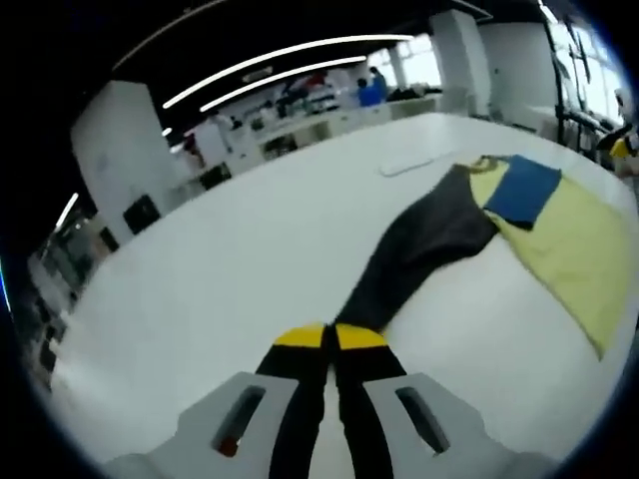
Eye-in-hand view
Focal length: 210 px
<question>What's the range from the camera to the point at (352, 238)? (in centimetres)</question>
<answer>I'd say 30.9 cm.</answer>
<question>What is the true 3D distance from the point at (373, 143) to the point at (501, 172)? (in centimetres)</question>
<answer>That's roughly 46.2 cm.</answer>
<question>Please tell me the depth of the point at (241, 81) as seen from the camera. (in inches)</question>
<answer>The camera is 172.0 in from the point at (241, 81).</answer>
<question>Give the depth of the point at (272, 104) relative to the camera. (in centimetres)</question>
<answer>That's 499.9 cm.</answer>
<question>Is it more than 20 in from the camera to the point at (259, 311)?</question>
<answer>No</answer>
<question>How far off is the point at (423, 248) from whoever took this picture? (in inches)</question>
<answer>I'd estimate 9.1 in.</answer>
